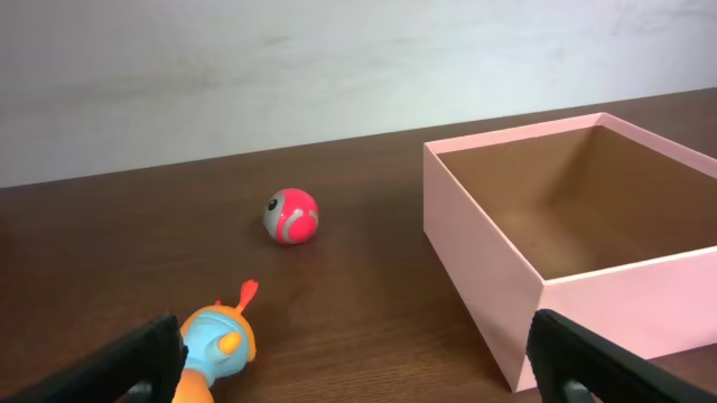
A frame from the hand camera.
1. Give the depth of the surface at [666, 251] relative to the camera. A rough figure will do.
31 centimetres
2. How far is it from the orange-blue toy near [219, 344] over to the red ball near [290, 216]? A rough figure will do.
16 centimetres
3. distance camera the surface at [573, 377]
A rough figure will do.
8 centimetres
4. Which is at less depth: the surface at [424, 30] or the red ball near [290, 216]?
the red ball near [290, 216]
